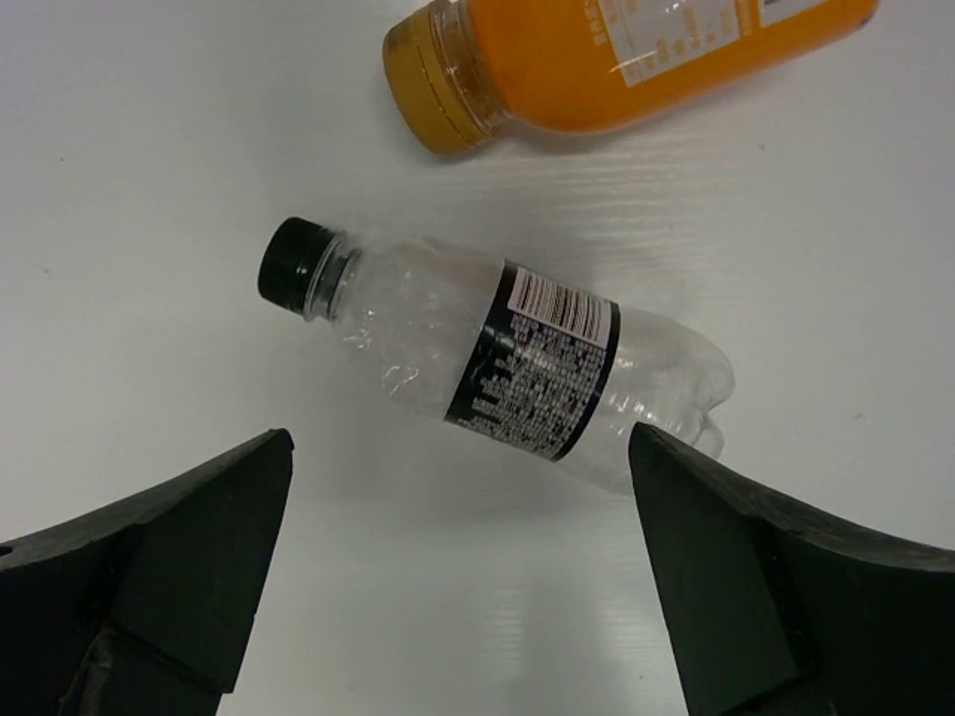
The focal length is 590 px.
- If the left half of the photo were blacked out, could you still see the orange juice bottle at x=625, y=54?
Options: yes | no
- yes
- For someone looking through this camera's viewfinder, is the orange juice bottle at x=625, y=54 on their right or left?
Options: right | left
- right
